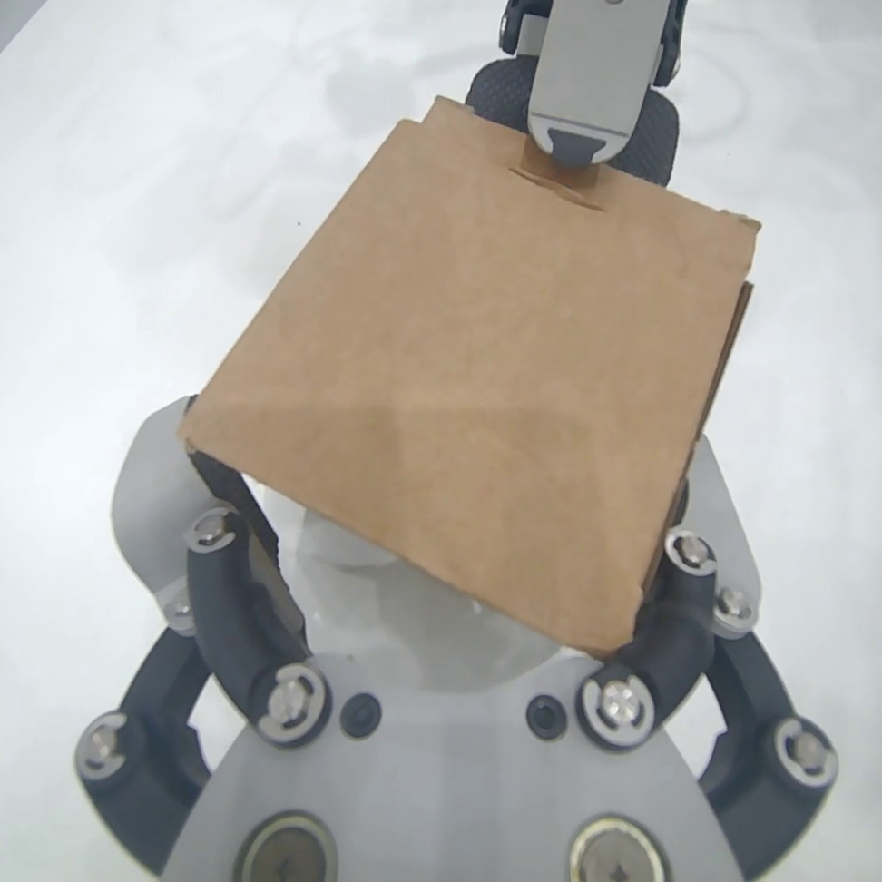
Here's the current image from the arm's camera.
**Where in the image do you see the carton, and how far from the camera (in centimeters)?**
(485, 377), 7.6 cm

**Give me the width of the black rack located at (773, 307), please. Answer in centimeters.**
I can't answer that: there isn't a black rack in the photo.

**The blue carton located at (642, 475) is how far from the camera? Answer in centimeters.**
I'd need a view that shows the blue carton, and this one doesn't.

